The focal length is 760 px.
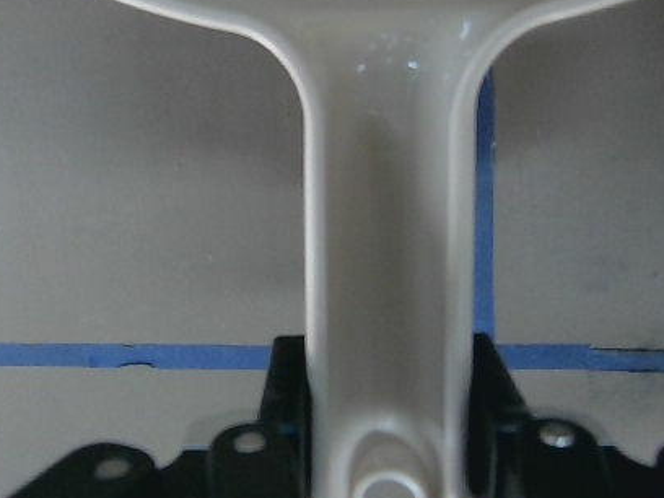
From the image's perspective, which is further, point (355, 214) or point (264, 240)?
point (264, 240)

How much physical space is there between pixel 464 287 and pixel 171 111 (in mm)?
149

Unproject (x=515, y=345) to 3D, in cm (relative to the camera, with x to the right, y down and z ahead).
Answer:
(6.5, 3.4, 27.4)

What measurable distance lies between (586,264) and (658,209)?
0.03 m

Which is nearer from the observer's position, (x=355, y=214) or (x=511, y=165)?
(x=355, y=214)

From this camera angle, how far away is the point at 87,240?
0.918 ft

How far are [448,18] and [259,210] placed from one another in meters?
0.14

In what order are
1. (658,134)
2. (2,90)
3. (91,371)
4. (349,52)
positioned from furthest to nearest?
(91,371) > (2,90) > (658,134) > (349,52)

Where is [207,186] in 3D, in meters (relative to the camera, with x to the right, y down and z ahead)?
(-0.044, -0.022, 0.267)

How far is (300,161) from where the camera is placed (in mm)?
256

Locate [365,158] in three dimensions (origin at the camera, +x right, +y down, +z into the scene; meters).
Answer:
(0.006, -0.018, 0.147)

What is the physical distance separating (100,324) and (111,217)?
0.04m

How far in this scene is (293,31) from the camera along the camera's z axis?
0.14 meters

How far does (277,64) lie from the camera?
245 millimetres

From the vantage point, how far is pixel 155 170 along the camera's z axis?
0.27 meters

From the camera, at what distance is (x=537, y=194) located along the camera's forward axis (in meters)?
0.25

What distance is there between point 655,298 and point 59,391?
8.88 inches

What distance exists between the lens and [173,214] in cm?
27.2

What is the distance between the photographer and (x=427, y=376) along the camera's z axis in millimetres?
150

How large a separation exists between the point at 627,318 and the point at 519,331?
0.04 metres

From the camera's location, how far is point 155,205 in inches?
10.71

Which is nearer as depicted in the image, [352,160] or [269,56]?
[352,160]

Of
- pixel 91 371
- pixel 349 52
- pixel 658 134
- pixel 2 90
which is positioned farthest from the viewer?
pixel 91 371
